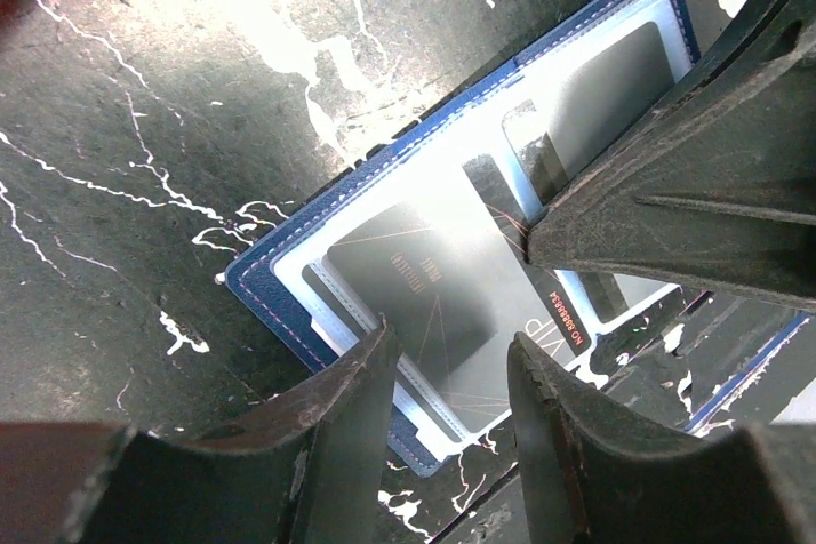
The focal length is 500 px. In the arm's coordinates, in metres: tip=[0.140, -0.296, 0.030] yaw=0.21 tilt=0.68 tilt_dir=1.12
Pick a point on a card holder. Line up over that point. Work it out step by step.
Card holder: pixel (401, 248)
Where the gripper would land: (437, 328)
Offset right in the image ≈ -0.010 m
Offset up in the image ≈ 0.027 m
Image right, in the arm's axes = (cos(yaw), sin(yaw)) = (cos(0.21), sin(0.21)) = (0.978, 0.208)
Image up, in the arm's axes = (-sin(yaw), cos(yaw)) = (-0.208, 0.978)
Move = offset right × image right + offset up × image up = -0.010 × (0.978, 0.208) + 0.027 × (-0.208, 0.978) = (-0.015, 0.024) m
Goal = tip + move = (0.140, -0.296) + (-0.015, 0.024) = (0.125, -0.272) m
Length of the move = √((-0.015)² + 0.024²) = 0.028 m
Lined up before moving (within 0.02 m)? 0.028 ≥ 0.02, so no
